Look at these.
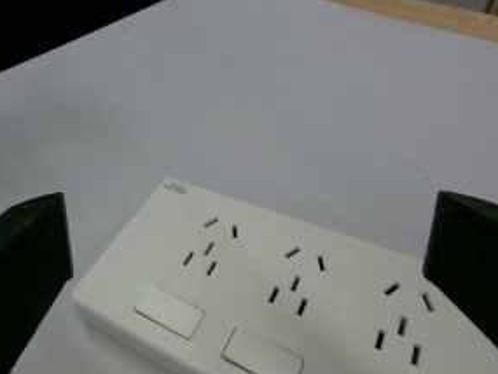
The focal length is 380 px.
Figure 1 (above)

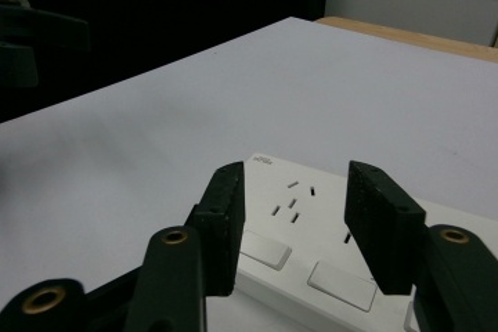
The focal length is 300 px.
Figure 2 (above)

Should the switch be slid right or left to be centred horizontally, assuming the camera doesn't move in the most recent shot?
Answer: left
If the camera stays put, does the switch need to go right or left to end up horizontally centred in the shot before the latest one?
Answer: right
